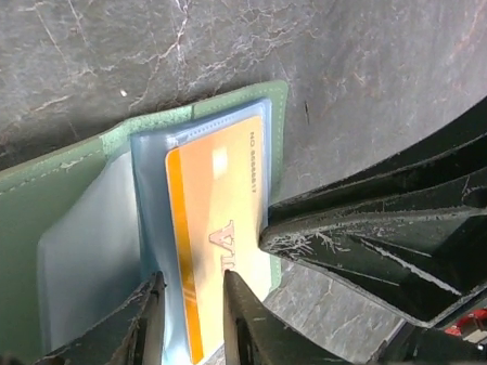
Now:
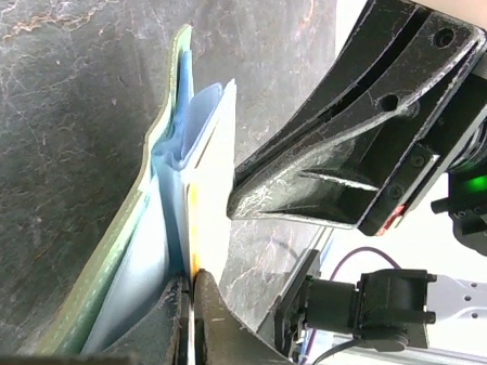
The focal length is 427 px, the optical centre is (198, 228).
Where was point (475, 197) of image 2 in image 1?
out of view
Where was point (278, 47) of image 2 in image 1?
[424, 77]
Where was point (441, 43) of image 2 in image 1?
out of view
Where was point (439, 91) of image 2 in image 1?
out of view
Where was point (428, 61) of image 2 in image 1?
out of view
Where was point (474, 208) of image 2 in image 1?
out of view
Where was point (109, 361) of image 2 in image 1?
on the gripper
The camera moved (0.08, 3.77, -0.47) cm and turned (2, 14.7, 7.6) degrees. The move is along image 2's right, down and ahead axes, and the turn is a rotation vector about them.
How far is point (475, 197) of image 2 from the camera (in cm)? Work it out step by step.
Match in image 1: out of view, so can't triangulate
Depth ~ 27.5 cm
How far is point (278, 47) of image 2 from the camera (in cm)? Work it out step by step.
Match in image 1: (424, 77)
Lens distortion: small
Without the rotation = (424, 77) rotated by (-2, -14.7, -7.6) degrees = (278, 87)
Parallax in y = 87 - 47 = 40 px
Pixels from centre = 87 - 228 = -141 px
Depth = (focal length * move down - pixels from centre * move ahead) / parallax = (427 * 3.77 - (-141) * (-0.47)) / 40 = (1609.79 - 66.27) / 40 = 1543.52 / 40 = 38.6 cm
